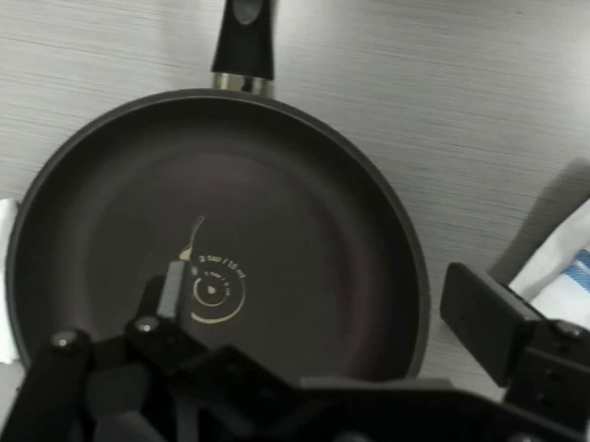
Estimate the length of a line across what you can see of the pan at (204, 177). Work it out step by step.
True size ≈ 26.6 cm
Edges: (37, 175), (397, 197)
Size in the image = sqrt((397 - 37)^2 + (197 - 175)^2) = 361 px
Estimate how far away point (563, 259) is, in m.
0.350
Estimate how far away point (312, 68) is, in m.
0.363
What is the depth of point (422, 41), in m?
0.349
